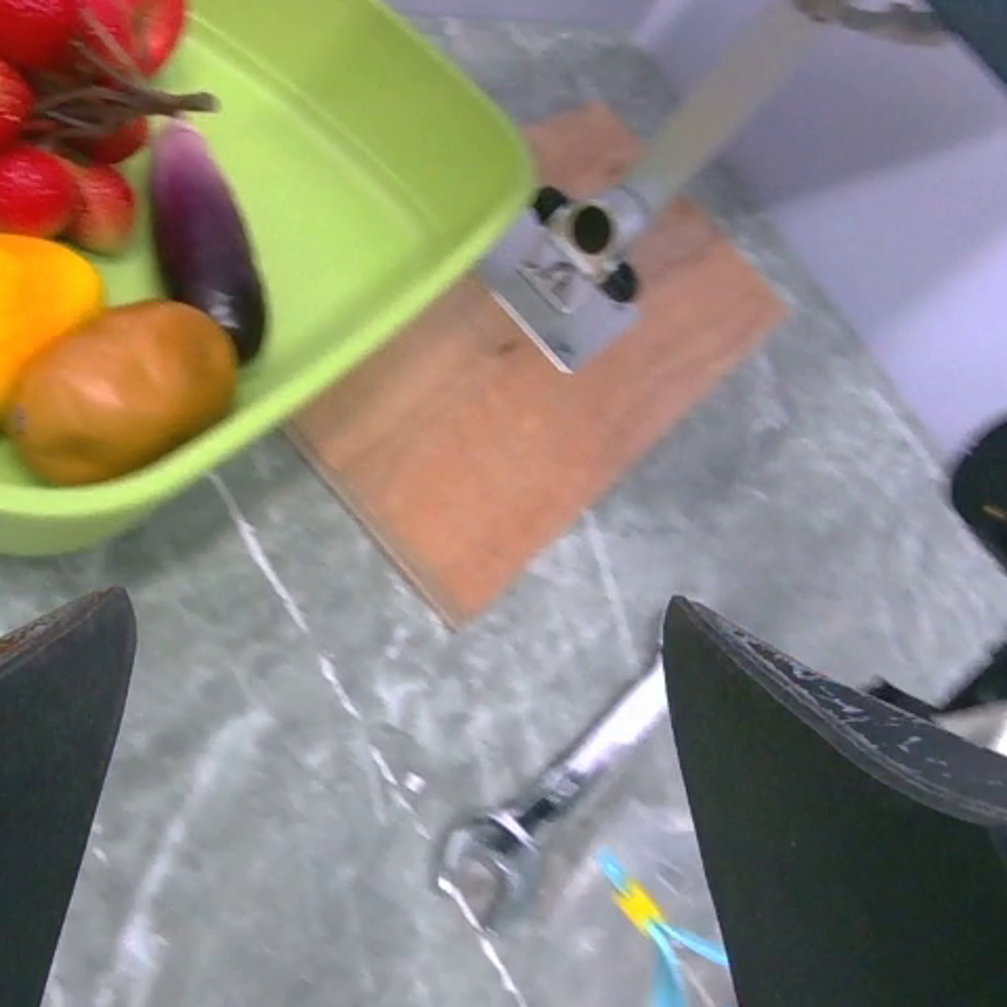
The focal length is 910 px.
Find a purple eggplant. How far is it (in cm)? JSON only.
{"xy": [198, 231], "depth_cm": 38.3}
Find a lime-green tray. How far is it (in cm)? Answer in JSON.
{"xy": [372, 156], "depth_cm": 50.4}
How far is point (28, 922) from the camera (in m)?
0.110
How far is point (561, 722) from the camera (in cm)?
42.3
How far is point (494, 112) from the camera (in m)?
0.457
